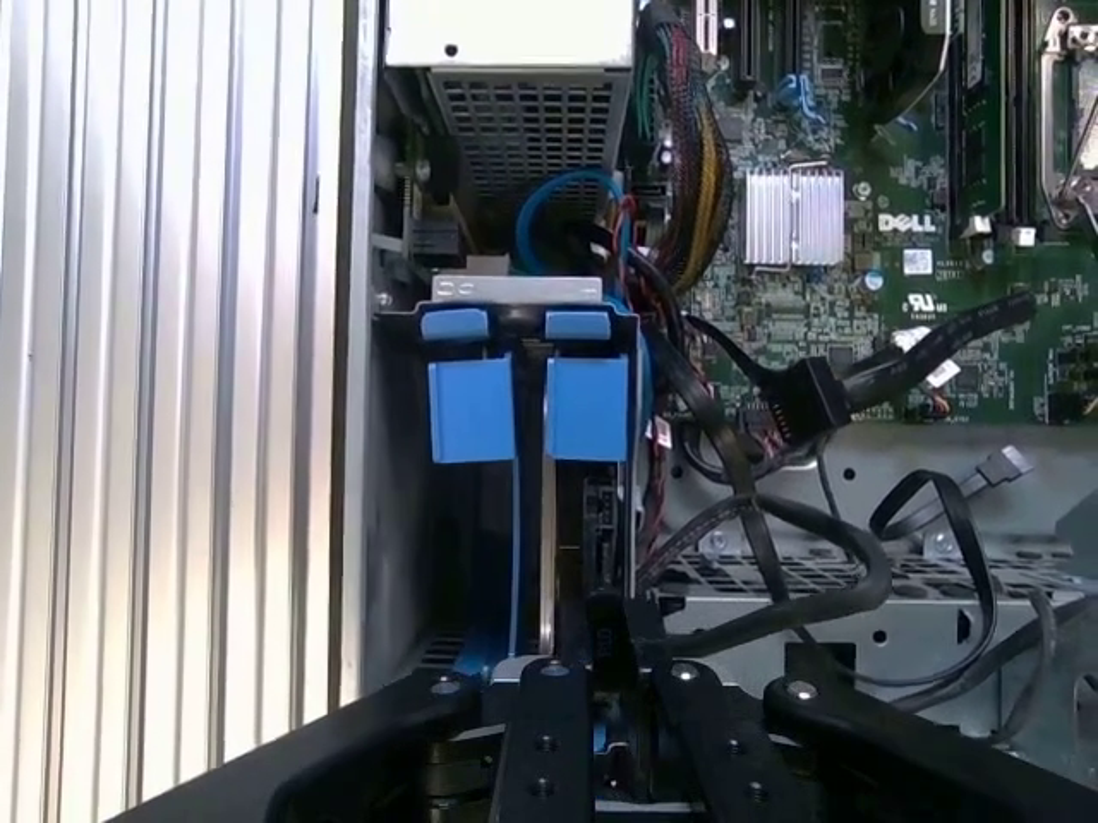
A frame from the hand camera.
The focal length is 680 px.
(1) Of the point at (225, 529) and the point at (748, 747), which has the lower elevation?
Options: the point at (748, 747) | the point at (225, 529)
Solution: the point at (225, 529)
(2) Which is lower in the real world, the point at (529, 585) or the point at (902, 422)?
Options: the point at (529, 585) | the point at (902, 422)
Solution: the point at (902, 422)
